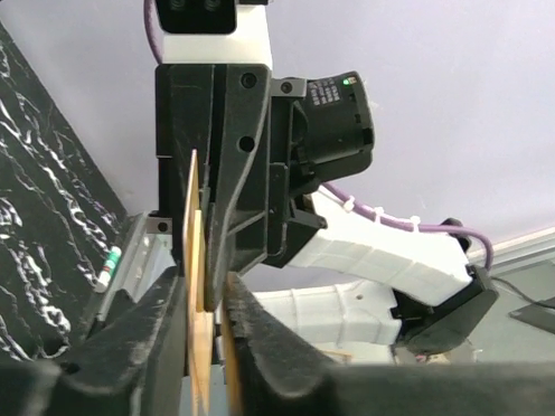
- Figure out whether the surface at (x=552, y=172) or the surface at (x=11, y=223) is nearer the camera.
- the surface at (x=11, y=223)
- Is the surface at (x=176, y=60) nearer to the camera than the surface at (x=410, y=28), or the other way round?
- the surface at (x=176, y=60)
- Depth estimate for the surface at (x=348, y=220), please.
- 42.7cm
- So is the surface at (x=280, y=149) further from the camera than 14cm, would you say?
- yes
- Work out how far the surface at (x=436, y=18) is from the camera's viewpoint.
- 65.6cm
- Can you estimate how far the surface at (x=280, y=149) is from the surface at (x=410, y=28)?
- 46.8cm
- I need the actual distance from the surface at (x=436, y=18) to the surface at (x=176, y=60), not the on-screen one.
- 50.4cm
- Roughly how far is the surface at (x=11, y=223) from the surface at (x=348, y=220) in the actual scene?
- 34.1cm
